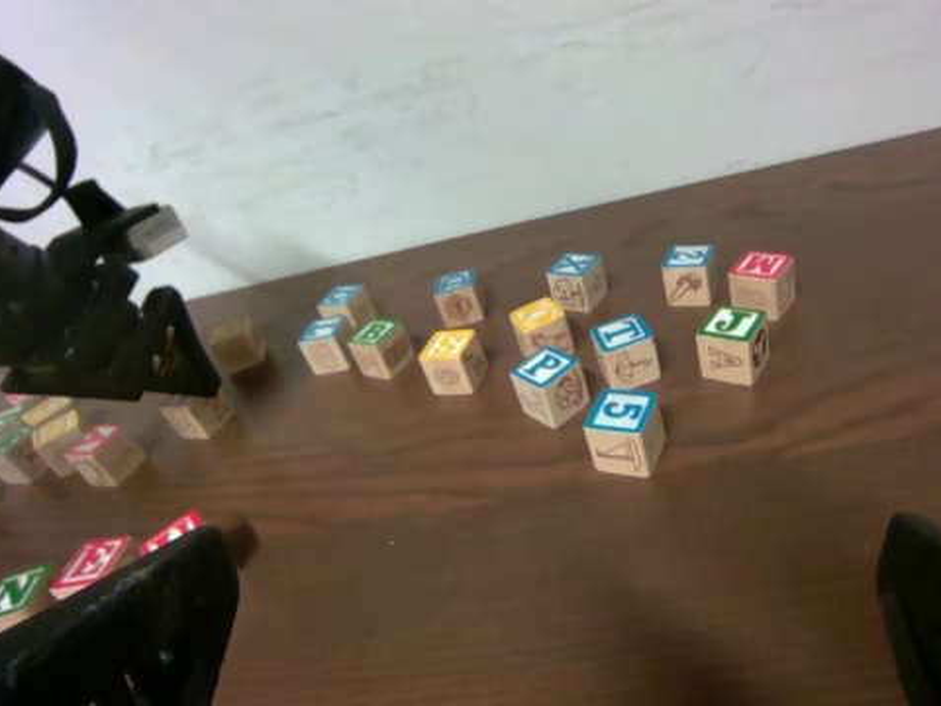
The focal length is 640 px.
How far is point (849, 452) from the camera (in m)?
0.293
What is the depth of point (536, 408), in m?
0.360
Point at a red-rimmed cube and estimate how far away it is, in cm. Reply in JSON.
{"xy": [104, 555], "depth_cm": 31.9}
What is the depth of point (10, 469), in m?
0.450
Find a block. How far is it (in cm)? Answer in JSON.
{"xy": [622, 422], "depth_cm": 30.2}
